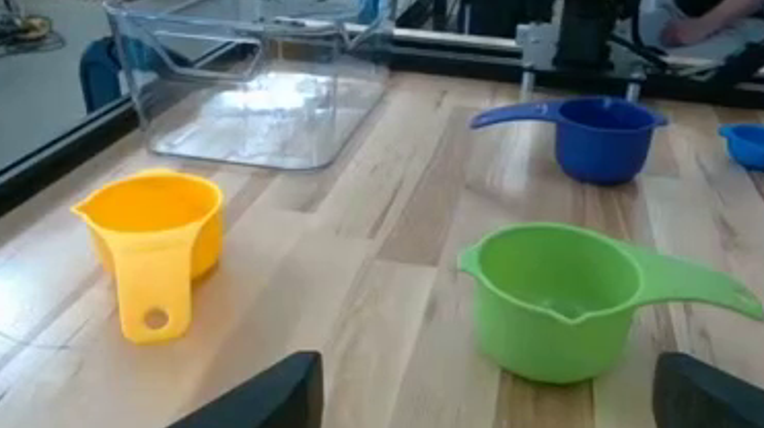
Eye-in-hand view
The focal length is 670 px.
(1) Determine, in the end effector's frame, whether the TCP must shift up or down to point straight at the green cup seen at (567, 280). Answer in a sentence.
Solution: Move down.
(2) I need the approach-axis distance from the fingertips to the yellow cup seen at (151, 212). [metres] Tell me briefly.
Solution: About 0.275 metres.
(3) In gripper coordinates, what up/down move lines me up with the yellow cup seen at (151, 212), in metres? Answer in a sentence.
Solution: It's 0.046 metres down.
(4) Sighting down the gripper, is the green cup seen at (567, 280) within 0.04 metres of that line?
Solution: No.
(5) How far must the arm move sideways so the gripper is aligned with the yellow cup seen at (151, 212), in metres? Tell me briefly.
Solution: 0.176 metres to the left, approximately.
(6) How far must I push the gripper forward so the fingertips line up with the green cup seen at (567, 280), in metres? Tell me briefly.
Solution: 0.230 metres along the approach axis.
